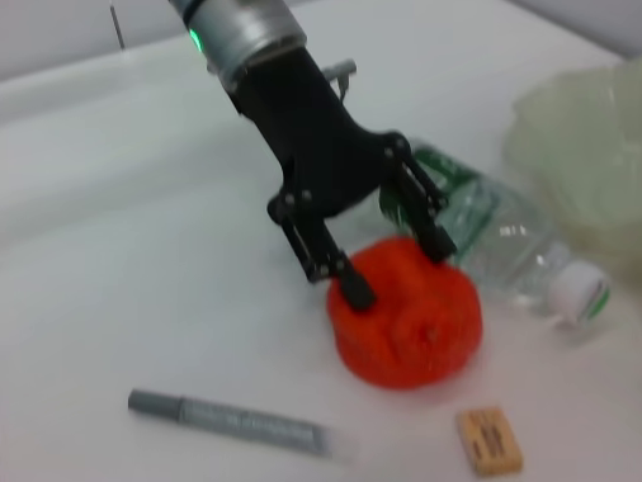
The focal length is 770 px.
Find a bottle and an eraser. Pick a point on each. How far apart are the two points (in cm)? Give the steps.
Bottle: at (513, 253), depth ≈ 49.3 cm
Eraser: at (485, 430), depth ≈ 38.1 cm
Offset in the image plane ≈ 9.4 cm
Depth offset = 49.3 - 38.1 = 11.2 cm
Straight-line distance = √(offset in the image plane² + depth offset²) = √(9.4² + 11.2²) = 14.6 cm
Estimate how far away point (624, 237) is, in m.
0.50
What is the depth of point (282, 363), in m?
0.45
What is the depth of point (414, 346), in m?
0.39
